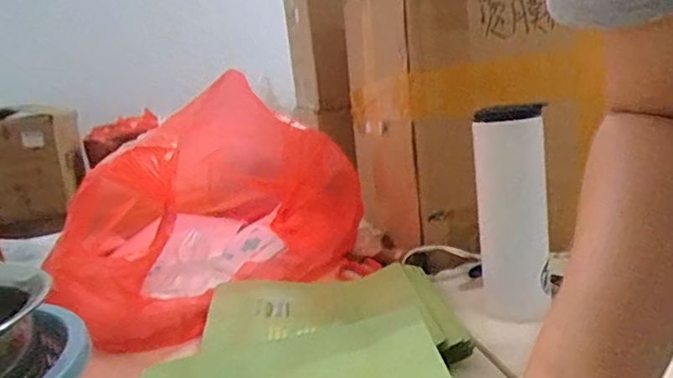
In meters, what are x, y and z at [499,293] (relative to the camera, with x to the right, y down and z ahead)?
(0.169, 0.109, 0.595)

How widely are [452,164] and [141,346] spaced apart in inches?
16.79

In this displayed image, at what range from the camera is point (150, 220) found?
0.957m

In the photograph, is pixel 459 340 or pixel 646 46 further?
pixel 459 340

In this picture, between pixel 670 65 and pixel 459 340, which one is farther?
pixel 459 340

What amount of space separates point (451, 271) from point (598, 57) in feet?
1.061

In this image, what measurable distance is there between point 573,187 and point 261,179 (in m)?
0.528

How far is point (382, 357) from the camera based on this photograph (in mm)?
438

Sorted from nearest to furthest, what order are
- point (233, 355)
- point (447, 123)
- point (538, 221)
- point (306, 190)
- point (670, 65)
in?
1. point (670, 65)
2. point (233, 355)
3. point (538, 221)
4. point (447, 123)
5. point (306, 190)

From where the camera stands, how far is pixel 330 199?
2.766 feet

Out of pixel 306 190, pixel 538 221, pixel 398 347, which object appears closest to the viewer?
pixel 398 347

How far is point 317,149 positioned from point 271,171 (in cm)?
24.4

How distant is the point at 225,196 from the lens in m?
0.990

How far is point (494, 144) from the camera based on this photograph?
1.892 feet

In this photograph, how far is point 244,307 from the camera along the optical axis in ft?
2.103

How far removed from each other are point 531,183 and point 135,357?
45.9cm

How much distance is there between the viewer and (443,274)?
2.423 feet

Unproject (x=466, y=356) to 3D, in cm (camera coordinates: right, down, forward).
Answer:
(11.7, 15.1, 51.8)

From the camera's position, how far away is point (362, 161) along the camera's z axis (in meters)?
1.033

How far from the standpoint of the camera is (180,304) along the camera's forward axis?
2.063 ft

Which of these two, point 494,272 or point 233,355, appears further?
point 494,272

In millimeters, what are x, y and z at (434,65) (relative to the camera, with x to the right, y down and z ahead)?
(118, -149, 691)

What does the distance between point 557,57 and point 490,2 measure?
0.364ft
